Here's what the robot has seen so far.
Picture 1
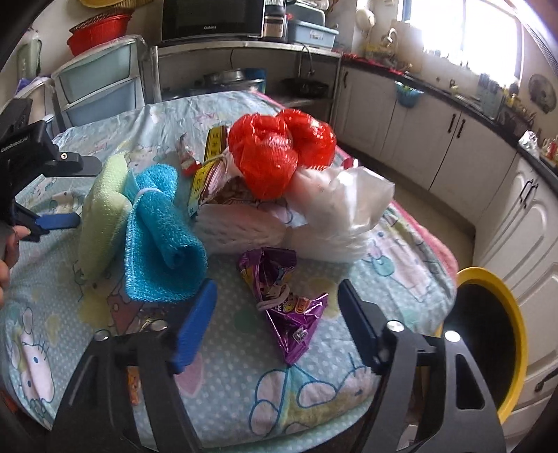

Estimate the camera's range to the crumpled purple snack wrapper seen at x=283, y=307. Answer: 12.9 cm.
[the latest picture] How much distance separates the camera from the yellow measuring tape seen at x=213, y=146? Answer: 22.9 cm.
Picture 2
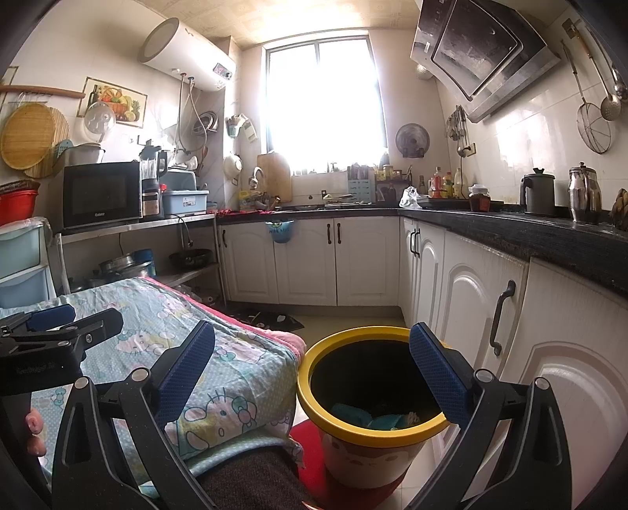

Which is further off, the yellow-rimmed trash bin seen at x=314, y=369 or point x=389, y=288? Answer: Point x=389, y=288.
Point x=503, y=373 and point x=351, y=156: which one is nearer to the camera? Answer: Point x=503, y=373.
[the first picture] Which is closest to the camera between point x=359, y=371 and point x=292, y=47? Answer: Point x=359, y=371.
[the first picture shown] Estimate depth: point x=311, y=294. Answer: 15.3 cm.
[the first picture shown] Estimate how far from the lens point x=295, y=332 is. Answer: 11.7 cm.
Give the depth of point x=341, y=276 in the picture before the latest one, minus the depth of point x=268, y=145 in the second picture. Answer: -194.9 cm.
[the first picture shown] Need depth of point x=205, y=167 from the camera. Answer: 20.4 cm.
